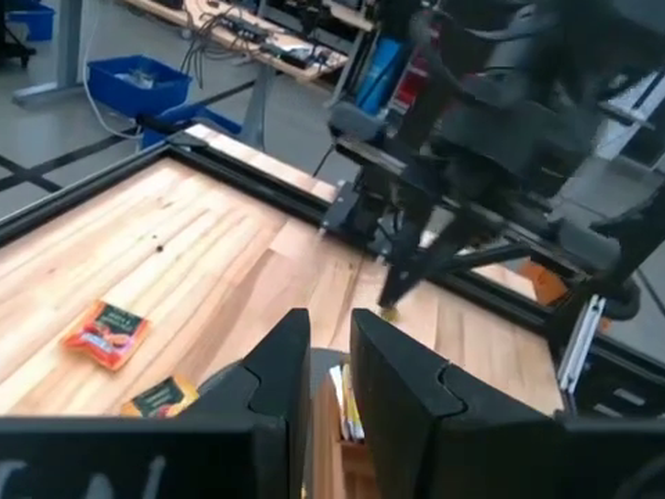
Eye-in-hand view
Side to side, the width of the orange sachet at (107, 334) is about 6.5 centimeters.
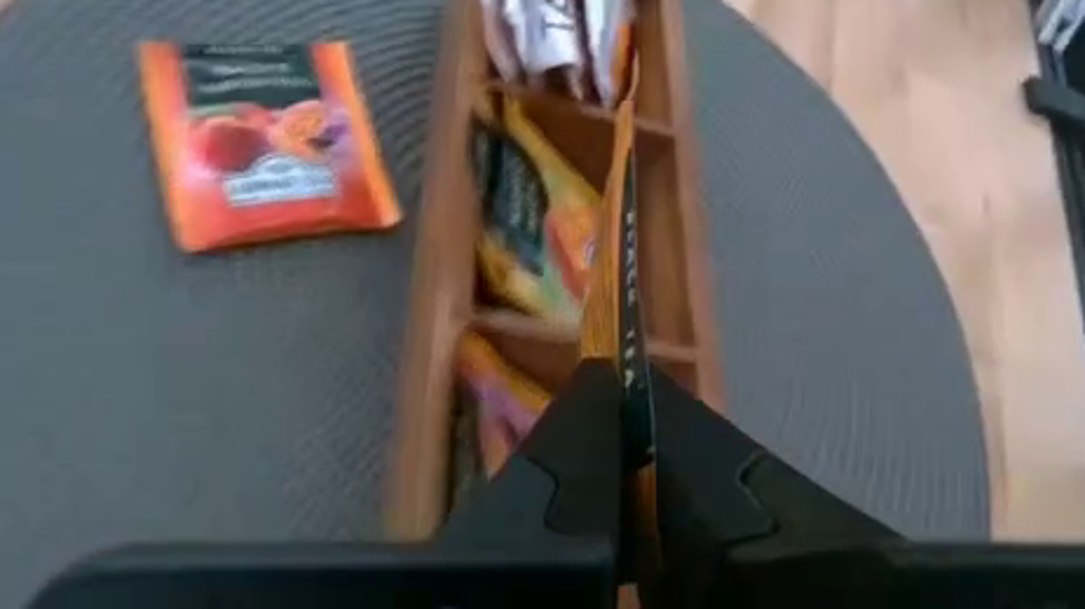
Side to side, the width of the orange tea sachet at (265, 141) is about 6.6 centimeters.
